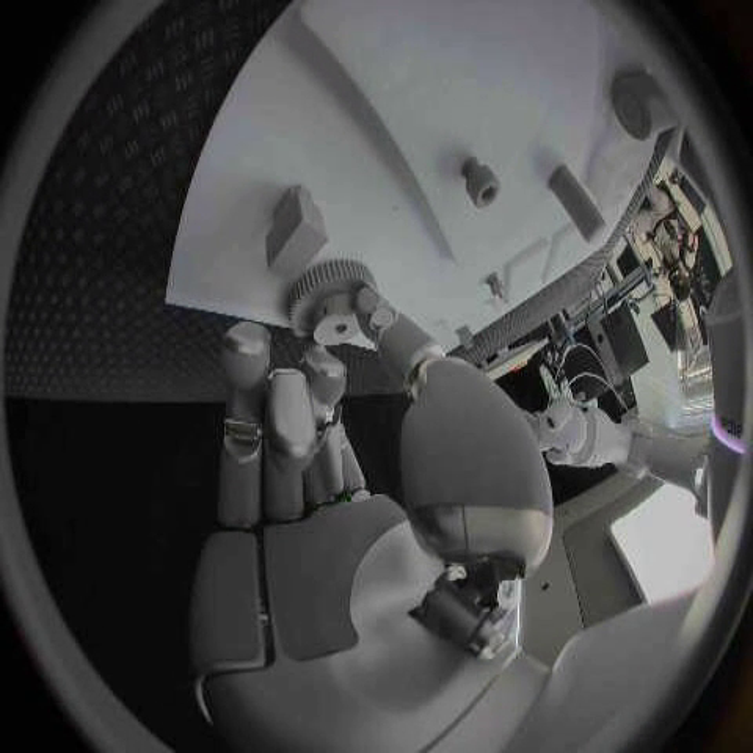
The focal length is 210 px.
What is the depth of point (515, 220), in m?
0.110
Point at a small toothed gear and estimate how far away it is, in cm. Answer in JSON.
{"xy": [330, 278], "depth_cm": 10.8}
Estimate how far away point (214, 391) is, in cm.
17.4
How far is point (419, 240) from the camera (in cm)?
11.9
